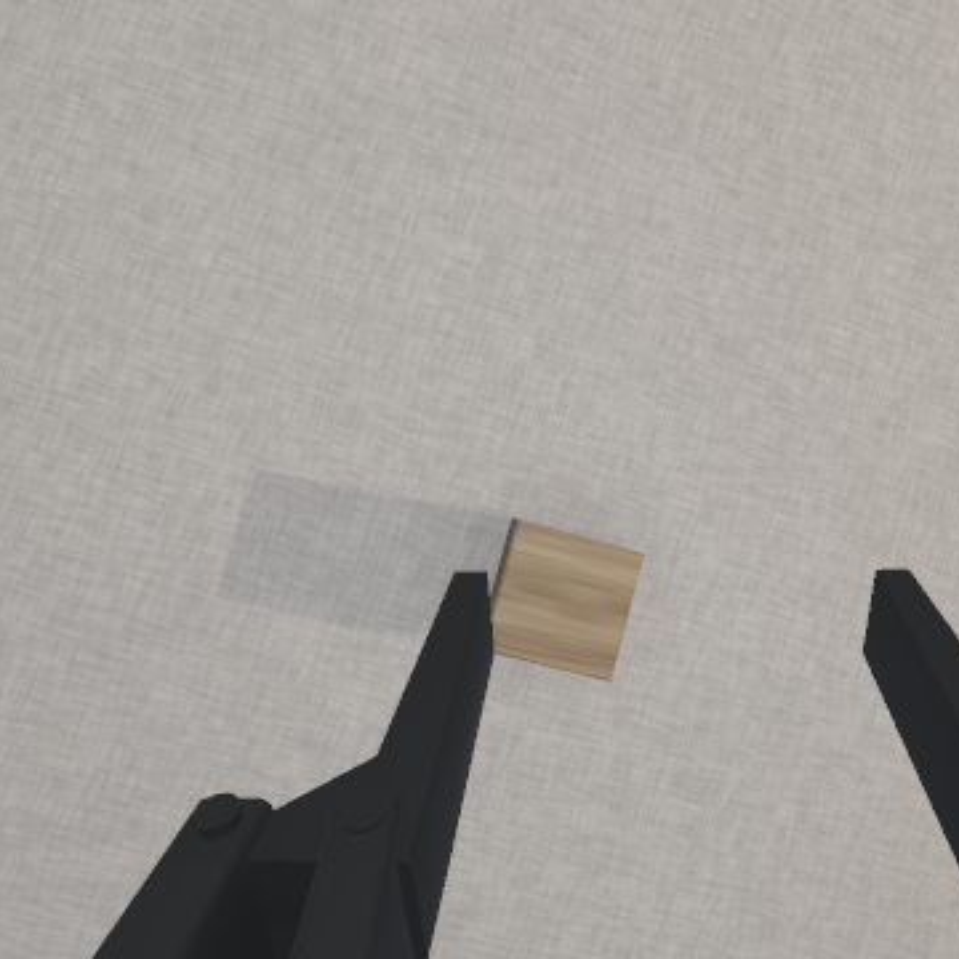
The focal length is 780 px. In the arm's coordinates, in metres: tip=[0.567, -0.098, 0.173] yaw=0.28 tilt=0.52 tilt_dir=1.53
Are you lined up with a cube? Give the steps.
Cube: pixel (563, 600)
Going straight down, the gripper lands at: (560, 550)
Offset right in the picture ≈ 0.001 m
Offset up in the picture ≈ -0.020 m
Picture right, in the arm's axes = (cos(yaw), sin(yaw)) = (cos(0.28), sin(0.28)) = (0.961, 0.276)
Picture up, in the arm's axes = (-sin(yaw), cos(yaw)) = (-0.276, 0.961)
Move = offset right * picture right + offset up * picture up = 0.001 * (0.961, 0.276) + (-0.020) * (-0.276, 0.961) = (0.006, -0.019) m
Goal = tip + move = (0.567, -0.098) + (0.006, -0.019) = (0.573, -0.117) m
Distance to move = sqrt(0.006^2 + (-0.019)^2) = 0.01992 m
Lined up (within 0.02 m)? 0.01992 < 0.02, so yes
